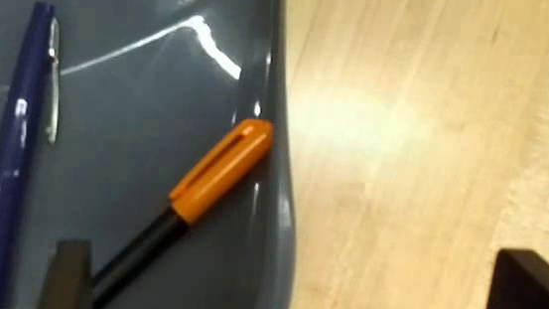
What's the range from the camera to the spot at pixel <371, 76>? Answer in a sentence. The spot at pixel <371, 76> has a depth from the camera of 264 millimeters.
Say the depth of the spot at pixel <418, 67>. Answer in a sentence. The spot at pixel <418, 67> is at a depth of 265 millimeters.
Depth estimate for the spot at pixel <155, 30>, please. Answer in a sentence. The distance from the camera to the spot at pixel <155, 30> comes out to 255 millimeters.
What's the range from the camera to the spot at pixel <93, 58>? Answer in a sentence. Measured from the camera, the spot at pixel <93, 58> is 252 millimeters away.
